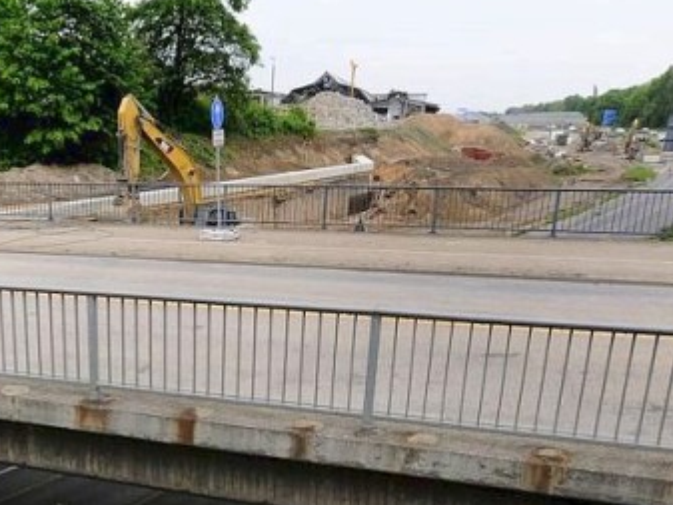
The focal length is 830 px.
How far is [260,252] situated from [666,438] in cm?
1072

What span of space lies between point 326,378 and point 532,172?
6375 centimetres

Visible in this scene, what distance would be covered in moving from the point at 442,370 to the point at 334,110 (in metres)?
75.6

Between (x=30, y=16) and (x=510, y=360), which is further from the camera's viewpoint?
(x=30, y=16)

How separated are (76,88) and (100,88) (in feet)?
4.85

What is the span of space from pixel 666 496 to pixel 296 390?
3.06m

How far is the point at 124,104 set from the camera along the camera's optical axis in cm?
2443

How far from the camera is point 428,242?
1886 cm

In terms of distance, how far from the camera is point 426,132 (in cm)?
8416

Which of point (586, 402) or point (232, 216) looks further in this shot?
point (232, 216)

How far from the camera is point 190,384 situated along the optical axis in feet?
25.2

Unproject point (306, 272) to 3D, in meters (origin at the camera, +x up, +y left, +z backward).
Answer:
(-0.36, 0.56, -14.42)

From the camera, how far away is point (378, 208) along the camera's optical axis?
3711 cm

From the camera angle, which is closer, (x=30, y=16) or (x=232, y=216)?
(x=232, y=216)

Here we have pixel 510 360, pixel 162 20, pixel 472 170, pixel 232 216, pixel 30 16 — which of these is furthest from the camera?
pixel 472 170

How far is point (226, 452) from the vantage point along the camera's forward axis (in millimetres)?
7406

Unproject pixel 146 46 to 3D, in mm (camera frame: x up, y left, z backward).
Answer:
(11617, 10836, -47346)

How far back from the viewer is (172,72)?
48022 millimetres

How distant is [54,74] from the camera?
126 ft

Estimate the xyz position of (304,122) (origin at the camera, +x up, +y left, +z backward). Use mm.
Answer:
(9293, 2635, -62511)

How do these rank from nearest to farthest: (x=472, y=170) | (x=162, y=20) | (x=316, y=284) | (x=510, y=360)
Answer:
(x=510, y=360) → (x=316, y=284) → (x=162, y=20) → (x=472, y=170)

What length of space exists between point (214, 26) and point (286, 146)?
1287cm

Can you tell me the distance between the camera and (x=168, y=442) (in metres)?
7.17
